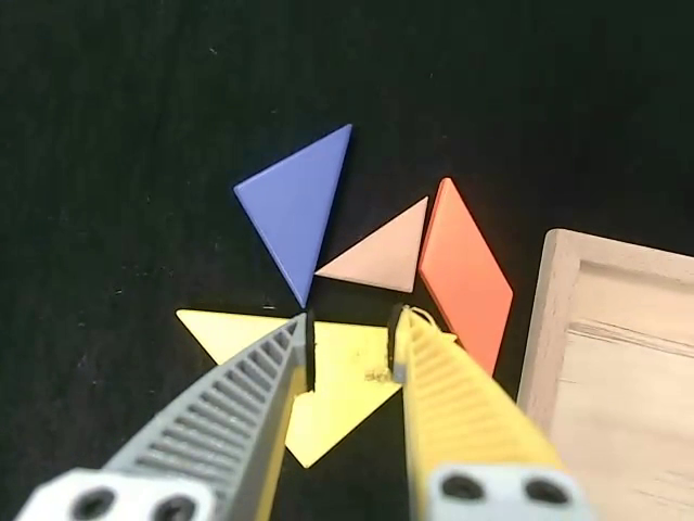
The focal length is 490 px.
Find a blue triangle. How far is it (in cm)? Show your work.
Pixel: (285, 200)
Opposite edges: (234, 191), (328, 216)
Size in pixels = sqrt((328 - 234)**2 + (216 - 191)**2) = 97 px
Actual size ~ 3.3 cm
Distance from the camera = focal length * actual size / size in pixels = 490 * 3.3 / 97 = 16.7 cm
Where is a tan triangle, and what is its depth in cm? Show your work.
Pixel: (382, 261)
Opposite edges: (371, 235), (409, 291)
Size in pixels = sqrt((409 - 371)**2 + (291 - 235)**2) = 68 px
Actual size ~ 2.4 cm
Distance from the camera = focal length * actual size / size in pixels = 490 * 2.4 / 68 = 17.3 cm
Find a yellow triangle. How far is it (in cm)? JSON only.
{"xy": [355, 384], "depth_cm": 16.6}
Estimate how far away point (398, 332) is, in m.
0.128
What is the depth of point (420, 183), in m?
0.181
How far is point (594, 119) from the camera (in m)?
0.187
